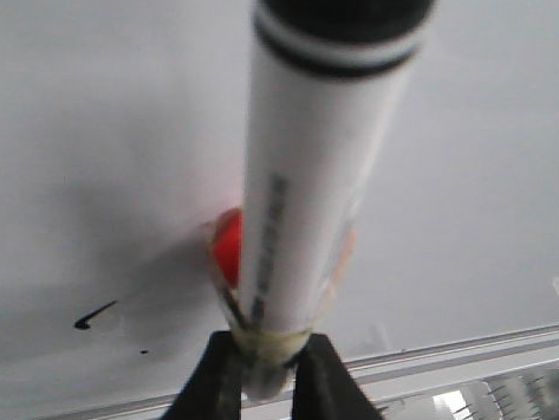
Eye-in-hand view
Query: Estimate how far from the lens pixel (110, 24) is.
Result: The depth is 7.0 centimeters.
Query: Pixel (391, 254) vs pixel (236, 85), which is nearer the lens?
Result: Going with pixel (236, 85).
Query: Which one is more in the foreground, pixel (317, 33) or pixel (239, 155)?
Result: The closer one is pixel (317, 33).
Query: How far off is pixel (494, 53) from whoever took this picture?
Result: I'd estimate 9.5 centimeters.
Query: How far does pixel (447, 128) lie from the point of view of this shot?
Result: It's 10.9 centimeters away.
